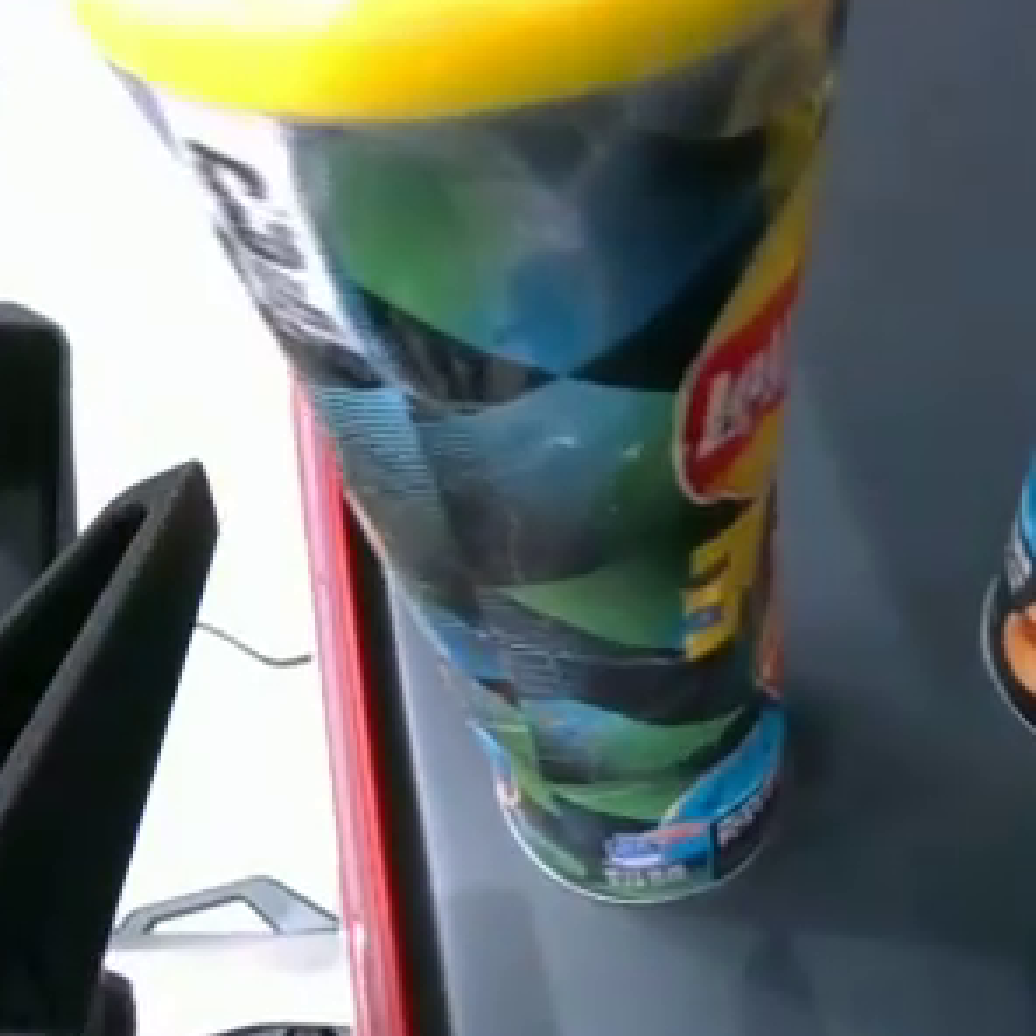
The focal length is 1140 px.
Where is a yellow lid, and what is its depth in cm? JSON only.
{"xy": [299, 15], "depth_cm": 7.4}
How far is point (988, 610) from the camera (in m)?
0.262
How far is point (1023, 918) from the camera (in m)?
0.234
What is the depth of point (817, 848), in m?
0.249
